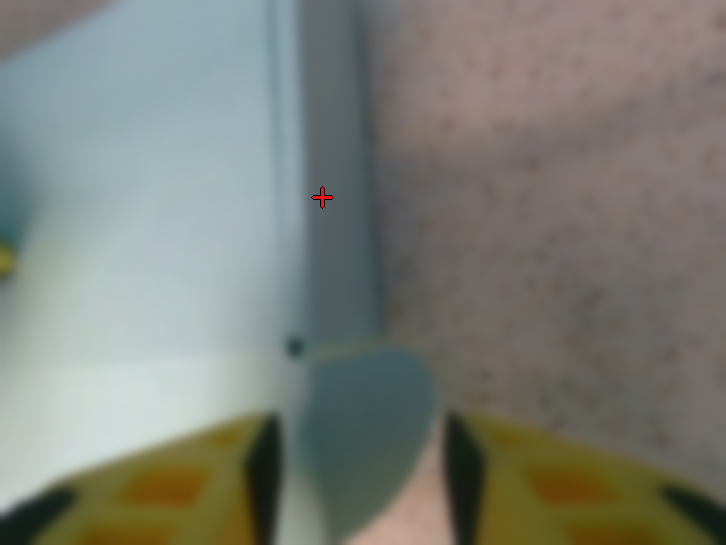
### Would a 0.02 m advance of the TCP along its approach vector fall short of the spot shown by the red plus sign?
yes

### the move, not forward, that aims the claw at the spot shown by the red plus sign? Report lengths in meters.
left by 0.009, then up by 0.033

